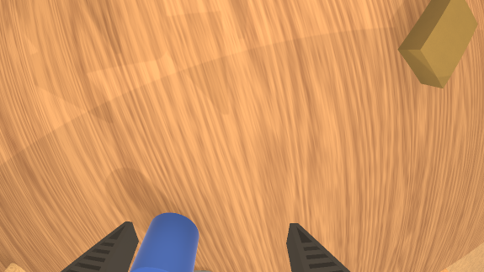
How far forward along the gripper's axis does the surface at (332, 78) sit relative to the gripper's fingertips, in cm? Approx. 7.3 cm.
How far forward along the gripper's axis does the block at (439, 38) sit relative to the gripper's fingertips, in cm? Approx. 5.1 cm.
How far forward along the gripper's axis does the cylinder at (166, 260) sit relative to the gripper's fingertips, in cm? Approx. 1.3 cm.
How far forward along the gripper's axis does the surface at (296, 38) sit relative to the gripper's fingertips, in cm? Approx. 7.4 cm.
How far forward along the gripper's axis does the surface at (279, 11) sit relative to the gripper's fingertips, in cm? Approx. 7.5 cm.
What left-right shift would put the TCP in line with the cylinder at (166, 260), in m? Best guess: 0.030 m to the left.
